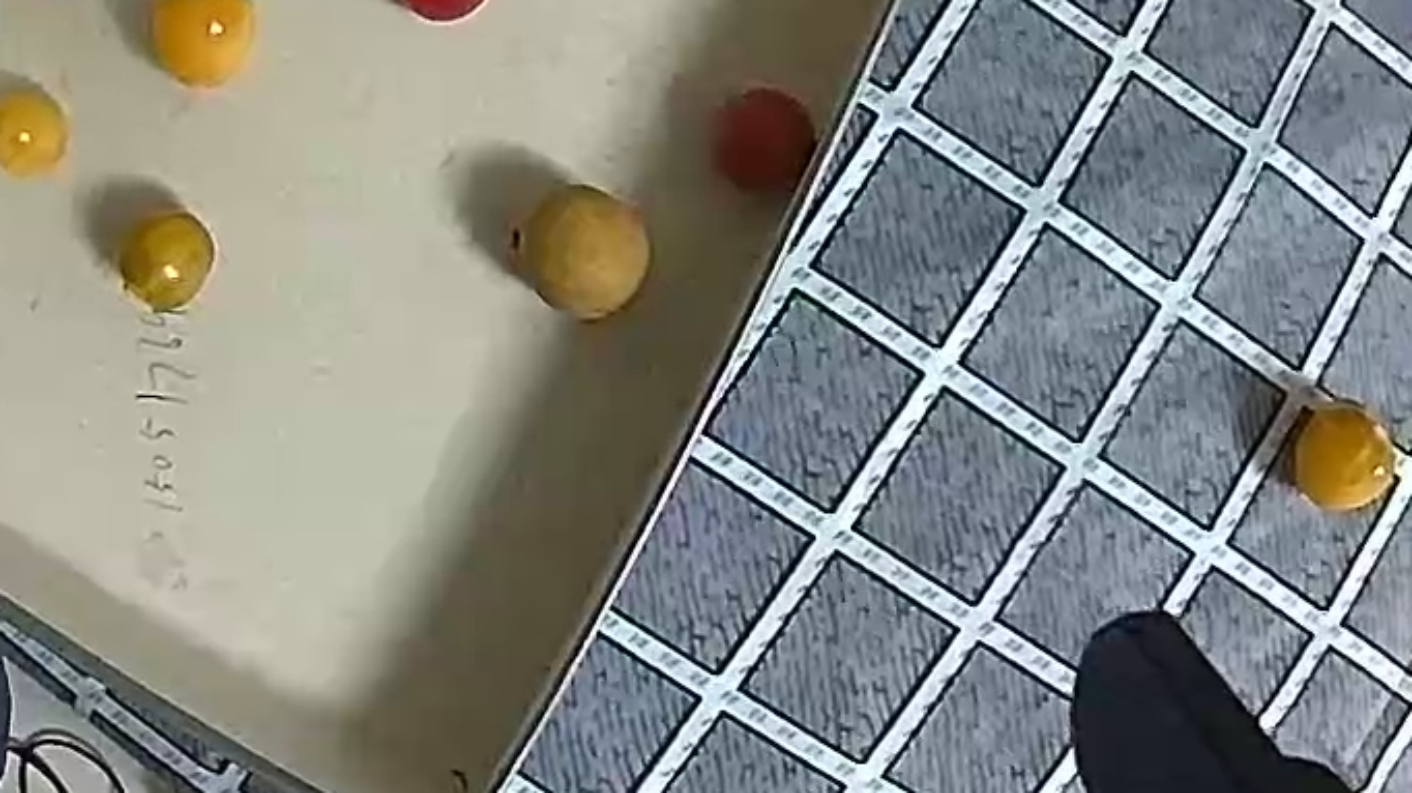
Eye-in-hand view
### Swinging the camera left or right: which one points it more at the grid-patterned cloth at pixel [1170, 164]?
right

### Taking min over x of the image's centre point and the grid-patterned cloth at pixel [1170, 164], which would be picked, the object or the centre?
the centre

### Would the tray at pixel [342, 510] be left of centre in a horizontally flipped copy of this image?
no

